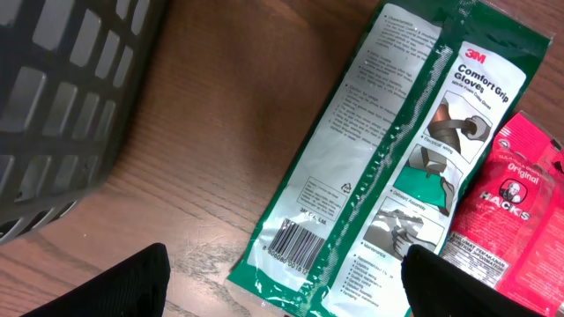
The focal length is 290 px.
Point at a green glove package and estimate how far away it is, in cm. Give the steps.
Pixel: (447, 58)
Endpoints: (317, 121), (459, 197)
Size in the image = √((459 - 317)² + (197 - 121)²) = 161 px
Physical size ≈ 12.8 cm
Depth = focal length · physical size / size in the image = 290 · 12.8 / 161 = 23.1 cm
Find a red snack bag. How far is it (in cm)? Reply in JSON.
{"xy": [504, 246], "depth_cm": 20.9}
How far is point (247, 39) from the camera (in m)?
0.240
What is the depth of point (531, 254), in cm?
20.8
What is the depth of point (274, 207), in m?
0.229
